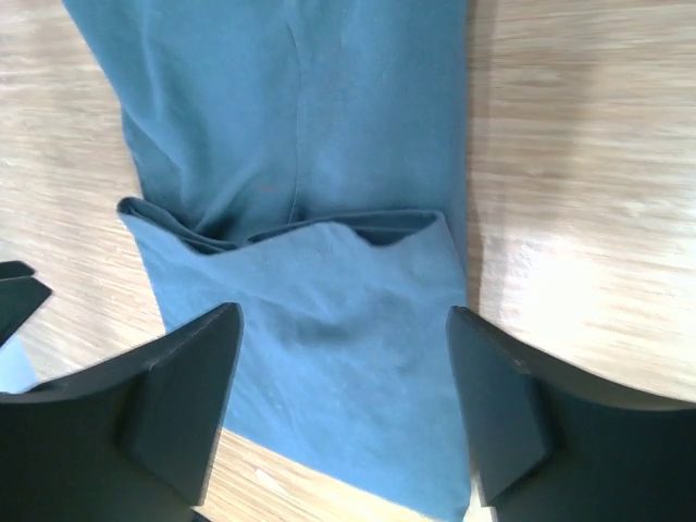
Estimate depth: the point at (237,99). In mm, please.
Answer:
224 millimeters
Report the depth value at the point at (401,245). In mm, please.
Answer:
181 millimeters
camera to the point at (102,294) longer than camera to the point at (430,181)?
Answer:
yes
I want the one farther from the camera, the point at (429,32) or the point at (550,321).
Answer:
the point at (550,321)
Need depth of the point at (585,497) from the camera. In mm, please.
Answer:
66 millimeters
From the point at (430,181), how far is the point at (550,321), in mm?
Answer:
84 millimeters
